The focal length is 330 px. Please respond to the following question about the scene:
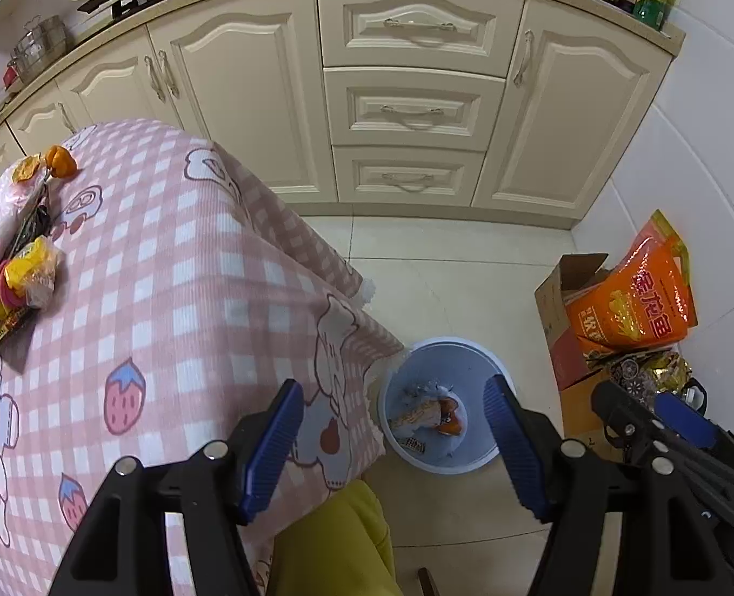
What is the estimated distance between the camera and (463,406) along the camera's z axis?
0.744 m

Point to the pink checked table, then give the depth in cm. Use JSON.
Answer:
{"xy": [173, 288], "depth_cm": 12.9}

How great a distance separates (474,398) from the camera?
71.0cm

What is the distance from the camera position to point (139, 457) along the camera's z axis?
9.5 cm

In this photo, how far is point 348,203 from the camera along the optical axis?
99.2 cm

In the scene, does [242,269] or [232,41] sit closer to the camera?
[242,269]

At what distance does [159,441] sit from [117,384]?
1.37 inches

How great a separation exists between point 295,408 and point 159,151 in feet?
0.652

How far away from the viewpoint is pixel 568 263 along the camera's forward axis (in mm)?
758

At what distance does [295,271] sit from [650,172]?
899 millimetres

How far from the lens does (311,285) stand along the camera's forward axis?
18.5 cm

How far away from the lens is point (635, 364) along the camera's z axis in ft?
1.586

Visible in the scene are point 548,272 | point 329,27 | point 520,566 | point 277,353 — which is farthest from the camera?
point 548,272

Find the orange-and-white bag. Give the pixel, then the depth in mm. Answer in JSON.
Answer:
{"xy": [421, 415], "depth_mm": 725}

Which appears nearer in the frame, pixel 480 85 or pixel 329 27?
pixel 329 27

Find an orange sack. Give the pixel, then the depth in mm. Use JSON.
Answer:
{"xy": [632, 304], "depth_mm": 586}

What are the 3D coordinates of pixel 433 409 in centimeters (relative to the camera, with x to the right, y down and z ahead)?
(15.1, 25.9, 73.3)

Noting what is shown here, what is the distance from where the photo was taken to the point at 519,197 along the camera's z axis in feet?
2.961

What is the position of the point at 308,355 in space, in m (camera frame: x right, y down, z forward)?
(-0.030, 0.029, 0.164)

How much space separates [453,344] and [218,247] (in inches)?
20.15

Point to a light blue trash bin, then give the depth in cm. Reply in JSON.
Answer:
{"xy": [475, 363], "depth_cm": 61.0}
